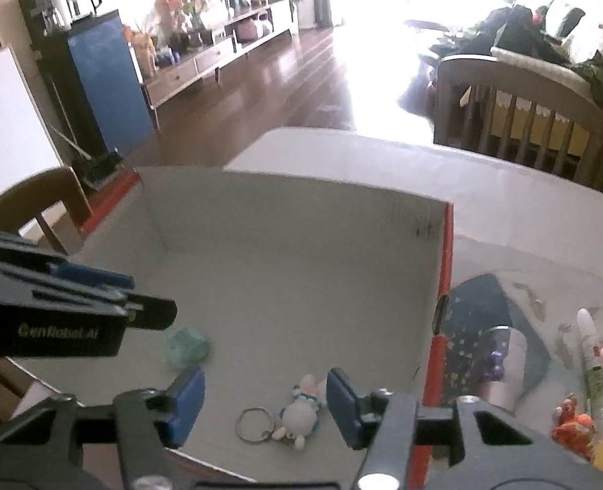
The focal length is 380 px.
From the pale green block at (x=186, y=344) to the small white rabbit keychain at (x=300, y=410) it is 107 millimetres.
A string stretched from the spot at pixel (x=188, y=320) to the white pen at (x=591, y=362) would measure 362 millimetres.
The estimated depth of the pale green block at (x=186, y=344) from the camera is 290 millimetres.
